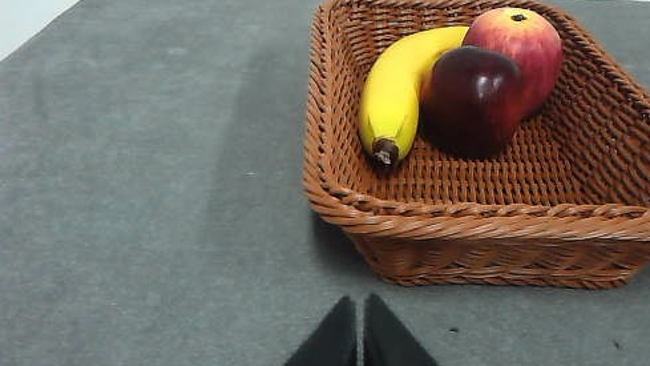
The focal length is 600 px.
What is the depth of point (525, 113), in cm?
41.1
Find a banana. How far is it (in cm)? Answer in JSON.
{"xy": [394, 81], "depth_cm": 37.8}
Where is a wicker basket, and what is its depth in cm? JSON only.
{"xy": [600, 184], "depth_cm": 35.0}
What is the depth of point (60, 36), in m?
0.553
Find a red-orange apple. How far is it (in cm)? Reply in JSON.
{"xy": [517, 33], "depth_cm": 39.3}
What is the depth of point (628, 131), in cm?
34.2
